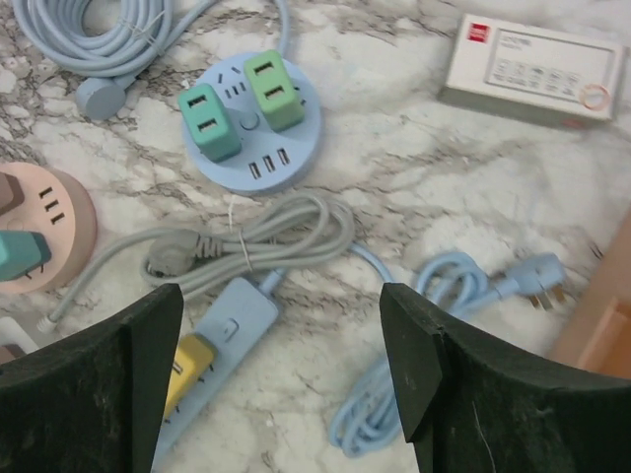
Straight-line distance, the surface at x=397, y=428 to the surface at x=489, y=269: 137 millimetres.
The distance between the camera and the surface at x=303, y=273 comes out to 344 millimetres.
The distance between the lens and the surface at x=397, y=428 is 305 millimetres.
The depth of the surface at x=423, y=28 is 346 millimetres.
